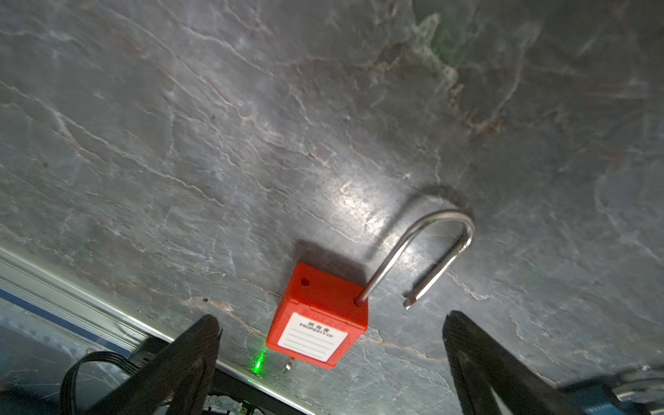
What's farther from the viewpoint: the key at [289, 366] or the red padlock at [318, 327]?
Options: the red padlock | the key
the key
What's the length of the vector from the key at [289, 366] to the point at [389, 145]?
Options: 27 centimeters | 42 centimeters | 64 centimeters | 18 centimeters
18 centimeters
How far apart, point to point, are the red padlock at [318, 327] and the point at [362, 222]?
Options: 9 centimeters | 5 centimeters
5 centimeters
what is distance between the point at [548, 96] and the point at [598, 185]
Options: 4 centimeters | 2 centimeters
4 centimeters
